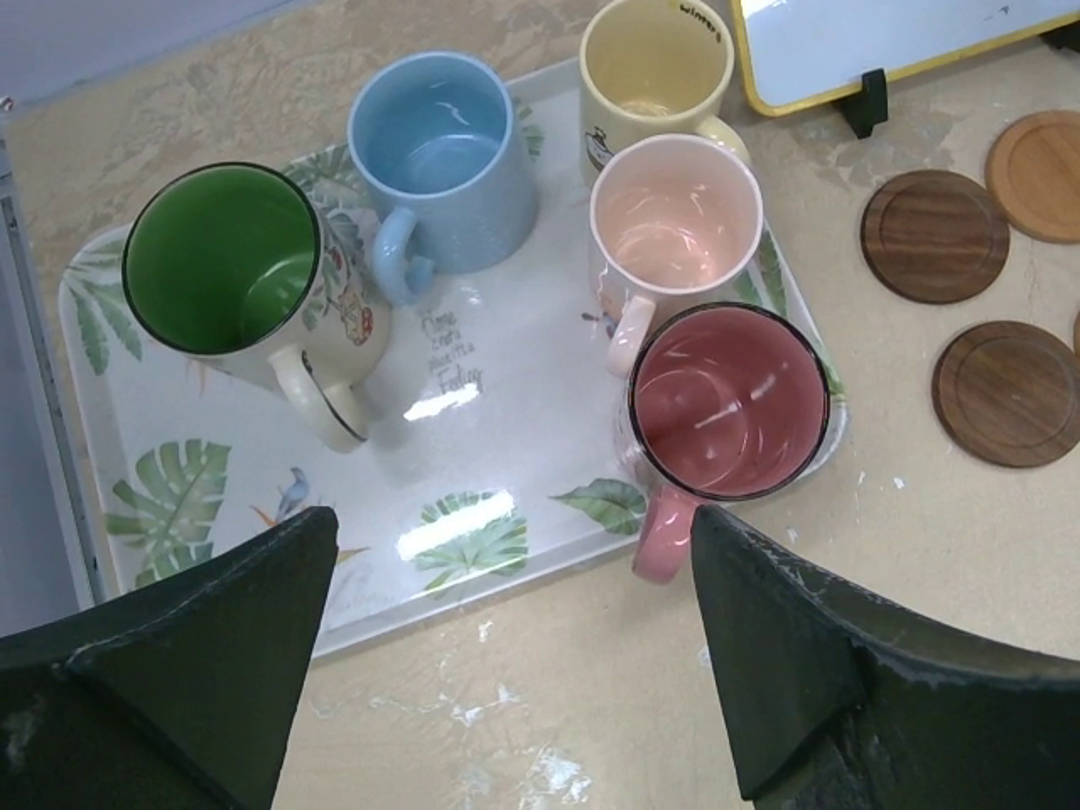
(1) What does the light blue cup at pixel (436,144) measure across in centimeters? Leave out the unit.
Solution: 9.1
(2) If you stretched a string from the pink cup at pixel (721,422) straight to the yellow cup at pixel (658,58), how long would it be in centimeters? Leave out the unit.
Solution: 21.8
(3) what's the real distance the light blue cup at pixel (436,144) to the leaf-patterned tray at pixel (485,485)
Use centimeters. Leave out the unit.
Solution: 22.5
